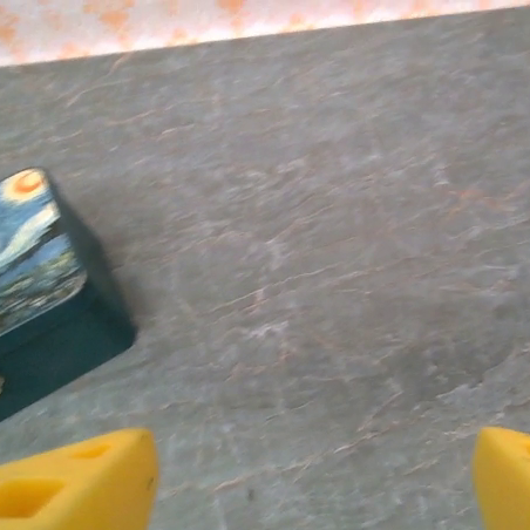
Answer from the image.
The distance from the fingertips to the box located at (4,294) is two hundred forty-five millimetres.
